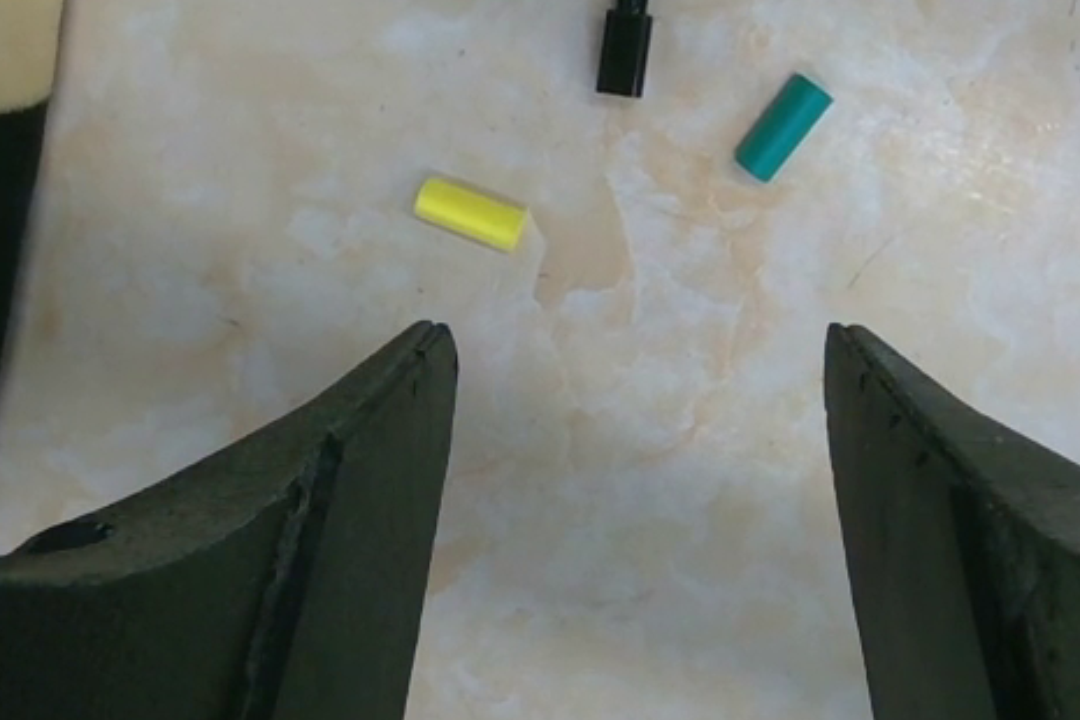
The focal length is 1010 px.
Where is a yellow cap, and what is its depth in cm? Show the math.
Pixel: (451, 207)
Endpoints: (418, 193), (518, 231)
Apparent size = sqrt((518 - 418)^2 + (231 - 193)^2) = 107 px
Physical size: about 3.1 cm
Depth = focal length * physical size / apparent size = 1010 * 3.1 / 107 = 29.3 cm
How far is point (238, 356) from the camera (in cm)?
30.8
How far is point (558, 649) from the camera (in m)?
0.32
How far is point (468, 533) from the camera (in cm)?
31.5
